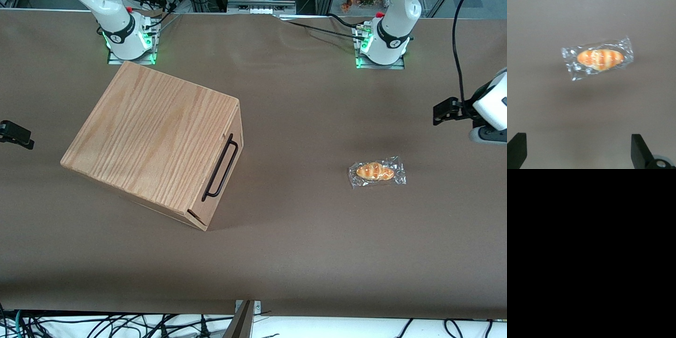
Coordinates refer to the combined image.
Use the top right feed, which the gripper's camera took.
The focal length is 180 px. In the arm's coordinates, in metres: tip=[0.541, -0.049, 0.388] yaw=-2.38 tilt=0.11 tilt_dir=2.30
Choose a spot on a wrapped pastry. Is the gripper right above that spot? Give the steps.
Wrapped pastry: at (600, 59)
Going straight down, the gripper lands at: (586, 52)
Offset right in the image ≈ 0.039 m
Offset up in the image ≈ -0.019 m
Image right, in the arm's axes = (cos(yaw), sin(yaw)) = (cos(-2.38), sin(-2.38)) = (-0.724, -0.690)
Image up, in the arm's axes = (-sin(yaw), cos(yaw)) = (0.690, -0.724)
Move = offset right × image right + offset up × image up = 0.039 × (-0.724, -0.690) + (-0.019) × (0.690, -0.724) = (-0.041, -0.013) m
Target = tip + move = (0.541, -0.049) + (-0.041, -0.013) = (0.500, -0.062) m
Distance to move = √((-0.041)² + (-0.013)²) = 0.043 m
Lined up (within 0.02 m)? 0.043 ≥ 0.02, so no
